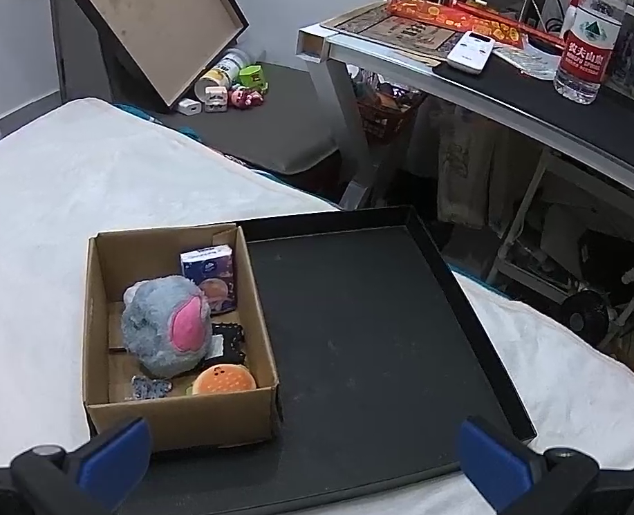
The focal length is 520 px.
depth of the black tray near (368,336) - 21.8 inches
point (252,28) distance from lens - 47.1 inches
point (542,334) rearward offset from point (55,421) - 5.5 inches
point (252,28) to the black tray near (368,336) straight line - 37.2 inches
